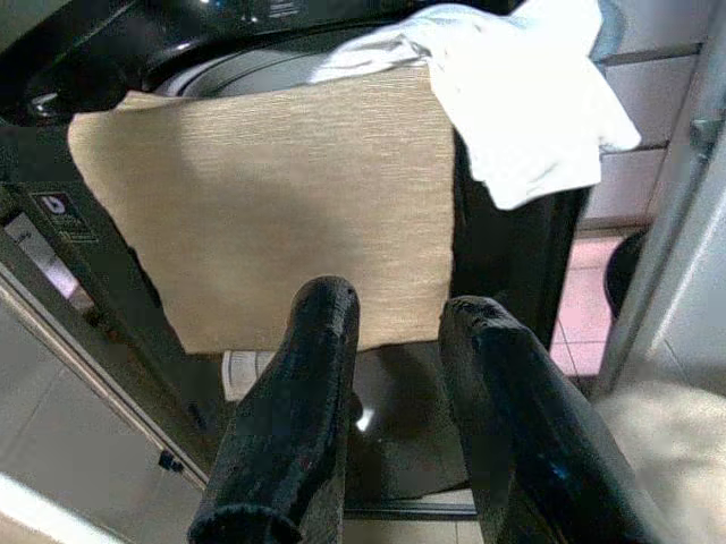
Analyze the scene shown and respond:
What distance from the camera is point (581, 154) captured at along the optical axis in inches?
12.42

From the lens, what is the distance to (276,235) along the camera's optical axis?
40.8cm

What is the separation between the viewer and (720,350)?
33.1cm

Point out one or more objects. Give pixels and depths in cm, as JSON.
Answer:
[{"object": "washer", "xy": [101, 45], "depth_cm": 54.1}]

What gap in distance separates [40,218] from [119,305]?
0.128m

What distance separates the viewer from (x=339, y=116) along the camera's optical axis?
1.138ft

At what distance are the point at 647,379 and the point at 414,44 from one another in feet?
1.203

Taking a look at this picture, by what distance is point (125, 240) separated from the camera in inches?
18.21

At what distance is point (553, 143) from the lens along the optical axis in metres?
0.319

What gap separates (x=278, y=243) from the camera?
41.3 cm

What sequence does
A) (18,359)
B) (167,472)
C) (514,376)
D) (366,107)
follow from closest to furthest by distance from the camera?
(514,376)
(366,107)
(18,359)
(167,472)

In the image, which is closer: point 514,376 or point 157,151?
point 514,376

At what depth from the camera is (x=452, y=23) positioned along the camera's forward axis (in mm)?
348

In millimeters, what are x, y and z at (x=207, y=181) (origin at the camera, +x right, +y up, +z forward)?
(-129, 70, 388)

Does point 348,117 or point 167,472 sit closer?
point 348,117

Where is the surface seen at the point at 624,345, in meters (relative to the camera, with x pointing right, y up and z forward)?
(0.260, -0.079, 0.451)

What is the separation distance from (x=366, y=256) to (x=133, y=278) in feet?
0.892
